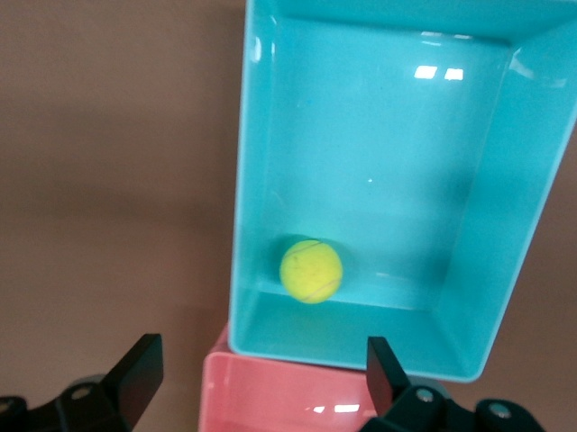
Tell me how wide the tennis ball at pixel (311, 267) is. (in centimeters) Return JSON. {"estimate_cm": 6.2}
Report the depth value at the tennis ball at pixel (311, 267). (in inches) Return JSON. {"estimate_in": 13.3}
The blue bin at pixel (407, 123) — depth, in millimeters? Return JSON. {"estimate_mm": 342}
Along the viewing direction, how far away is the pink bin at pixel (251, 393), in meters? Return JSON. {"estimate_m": 0.469}
